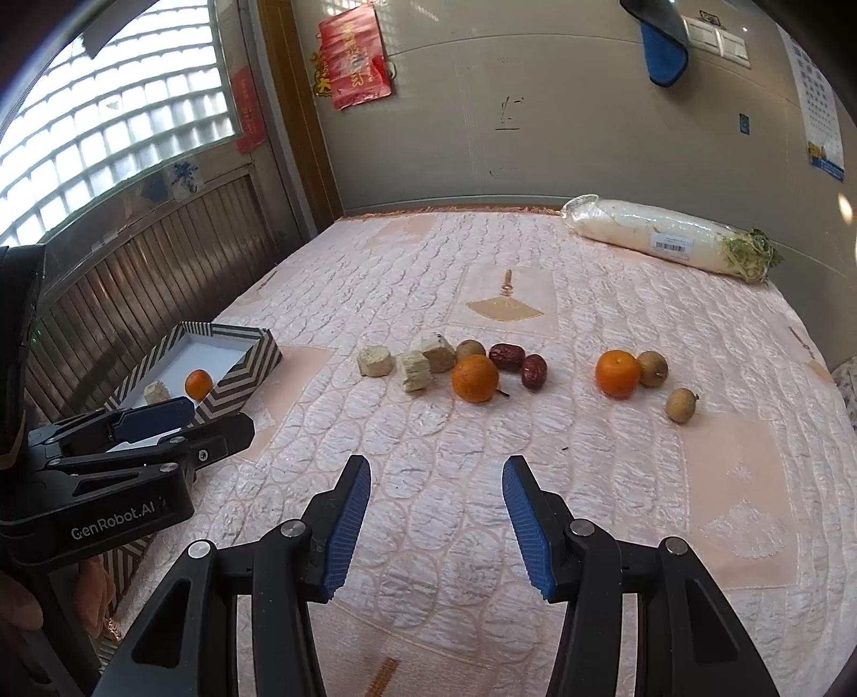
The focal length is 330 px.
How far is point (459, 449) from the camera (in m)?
0.206
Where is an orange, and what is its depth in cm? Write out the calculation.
Location: (474, 373)
Endpoints: (475, 354), (475, 402)
Span in the image = 402 - 354 = 48 px
Actual span ≈ 3.2 cm
Depth = focal length · actual span / span in the image = 330 · 3.2 / 48 = 22.0 cm
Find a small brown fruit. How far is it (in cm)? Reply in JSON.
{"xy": [653, 364], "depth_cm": 19.9}
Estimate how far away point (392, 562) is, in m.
0.159
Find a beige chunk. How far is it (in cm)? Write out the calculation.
Location: (376, 361)
Endpoints: (358, 364), (392, 358)
Span in the image = √((392 - 358)² + (364 - 358)²) = 35 px
Actual span ≈ 2.8 cm
Depth = focal length · actual span / span in the image = 330 · 2.8 / 35 = 26.4 cm
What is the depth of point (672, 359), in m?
0.226
